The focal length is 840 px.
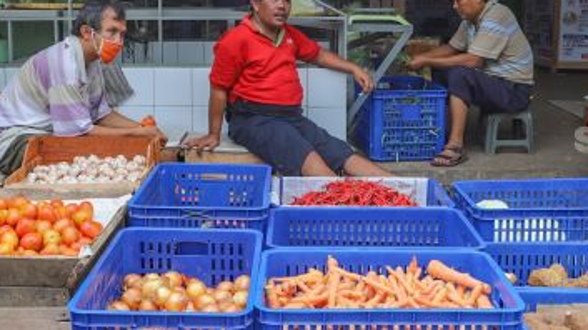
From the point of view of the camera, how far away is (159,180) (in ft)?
13.1

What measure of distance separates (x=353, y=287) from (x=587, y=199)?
1.78 metres

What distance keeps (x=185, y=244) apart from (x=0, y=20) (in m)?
3.51

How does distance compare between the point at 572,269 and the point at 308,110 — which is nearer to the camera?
the point at 572,269

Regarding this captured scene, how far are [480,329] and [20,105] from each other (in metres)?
3.28

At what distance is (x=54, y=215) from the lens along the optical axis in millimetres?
3495

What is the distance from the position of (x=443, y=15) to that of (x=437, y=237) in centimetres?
1022

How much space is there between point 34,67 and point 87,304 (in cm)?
242

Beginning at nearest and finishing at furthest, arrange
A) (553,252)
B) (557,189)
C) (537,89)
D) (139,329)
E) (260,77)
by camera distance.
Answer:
(139,329) → (553,252) → (557,189) → (260,77) → (537,89)

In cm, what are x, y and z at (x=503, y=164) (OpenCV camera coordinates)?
(139, -1, 555)

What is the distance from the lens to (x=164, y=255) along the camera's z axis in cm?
315

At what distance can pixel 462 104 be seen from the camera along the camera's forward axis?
18.3 ft

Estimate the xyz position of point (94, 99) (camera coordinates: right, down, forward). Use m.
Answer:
(-1.18, -0.39, 4.93)

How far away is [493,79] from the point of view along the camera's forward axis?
5.60 metres

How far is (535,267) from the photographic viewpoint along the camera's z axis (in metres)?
3.26

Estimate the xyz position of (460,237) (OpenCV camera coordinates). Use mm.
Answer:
(648, 281, 3269)

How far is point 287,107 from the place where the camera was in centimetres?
506

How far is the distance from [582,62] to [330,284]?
8328 mm

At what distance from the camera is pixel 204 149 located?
4940 mm

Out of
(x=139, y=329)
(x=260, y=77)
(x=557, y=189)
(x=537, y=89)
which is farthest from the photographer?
(x=537, y=89)

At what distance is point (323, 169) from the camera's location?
15.3 ft

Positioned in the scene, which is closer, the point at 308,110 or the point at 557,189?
the point at 557,189

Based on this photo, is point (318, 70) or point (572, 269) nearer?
point (572, 269)
